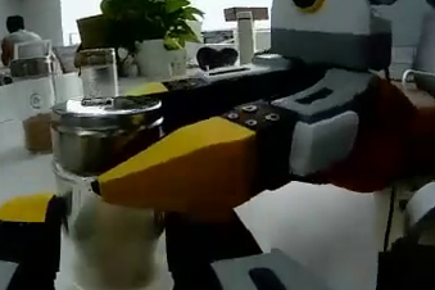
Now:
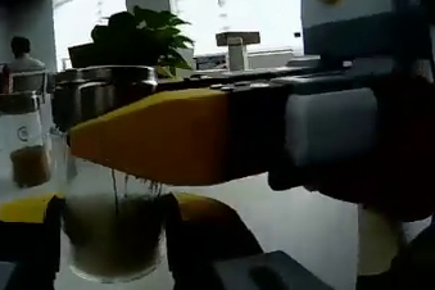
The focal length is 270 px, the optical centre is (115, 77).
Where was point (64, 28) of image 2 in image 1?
[72, 1]
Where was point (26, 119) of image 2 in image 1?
[38, 85]
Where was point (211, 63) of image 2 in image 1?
[218, 37]
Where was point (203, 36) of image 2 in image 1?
[212, 9]
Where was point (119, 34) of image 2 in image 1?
[129, 6]
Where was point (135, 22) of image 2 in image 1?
out of view
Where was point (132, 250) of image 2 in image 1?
moved
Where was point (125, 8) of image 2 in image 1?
out of view
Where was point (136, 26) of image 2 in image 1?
out of view
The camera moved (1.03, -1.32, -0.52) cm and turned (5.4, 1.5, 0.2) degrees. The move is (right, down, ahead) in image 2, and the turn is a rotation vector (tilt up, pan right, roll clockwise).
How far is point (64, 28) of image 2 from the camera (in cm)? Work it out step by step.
Match in image 1: (72, 1)
Lens distortion: small
Corrected for the turn = (72, 1) rotated by (-5.4, -1.5, -0.2) degrees = (66, 28)
Disparity in x = 66 - 64 = 2 px, too small to triangulate
Estimated depth ~ 425.4 cm
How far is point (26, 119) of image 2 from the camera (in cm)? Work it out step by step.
Match in image 1: (38, 85)
Lens distortion: small
Corrected for the turn = (38, 85) rotated by (-5.4, -1.5, -0.2) degrees = (30, 111)
Disparity in y = 111 - 119 = -8 px, too small to triangulate
Estimated depth ~ 32.0 cm
